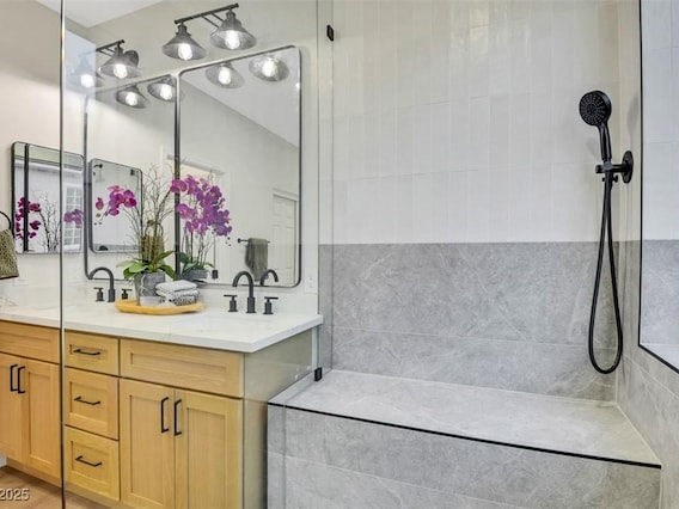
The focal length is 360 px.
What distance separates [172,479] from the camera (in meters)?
1.44

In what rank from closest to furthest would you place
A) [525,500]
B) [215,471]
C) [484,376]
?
1. [525,500]
2. [215,471]
3. [484,376]

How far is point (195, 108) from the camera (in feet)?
6.68

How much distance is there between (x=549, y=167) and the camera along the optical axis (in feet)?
5.24

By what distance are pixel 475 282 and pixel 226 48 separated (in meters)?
1.83

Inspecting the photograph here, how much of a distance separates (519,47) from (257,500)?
2.29 m

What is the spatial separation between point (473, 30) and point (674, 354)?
155 centimetres

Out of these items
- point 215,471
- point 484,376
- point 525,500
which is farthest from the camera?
point 484,376

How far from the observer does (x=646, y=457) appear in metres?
1.14

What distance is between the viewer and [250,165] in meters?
2.00

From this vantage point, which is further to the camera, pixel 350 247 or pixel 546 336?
pixel 350 247

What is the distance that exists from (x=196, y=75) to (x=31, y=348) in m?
1.63

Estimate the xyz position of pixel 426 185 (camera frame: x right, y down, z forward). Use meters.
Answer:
(0.43, -0.34, 1.80)

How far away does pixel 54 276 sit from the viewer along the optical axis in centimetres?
186

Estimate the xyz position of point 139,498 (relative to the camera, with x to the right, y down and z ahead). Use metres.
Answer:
(-0.80, 0.97, 1.46)

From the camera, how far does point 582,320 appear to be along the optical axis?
1.56 metres

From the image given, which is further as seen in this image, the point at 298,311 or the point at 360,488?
the point at 298,311

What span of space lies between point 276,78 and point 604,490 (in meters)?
2.26

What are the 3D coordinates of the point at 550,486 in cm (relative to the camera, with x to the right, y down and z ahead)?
(69, 76, 119)

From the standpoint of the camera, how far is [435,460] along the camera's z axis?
1311 mm

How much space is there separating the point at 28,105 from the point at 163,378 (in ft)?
5.91

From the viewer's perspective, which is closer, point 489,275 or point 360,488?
point 360,488

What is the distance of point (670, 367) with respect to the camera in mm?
1038
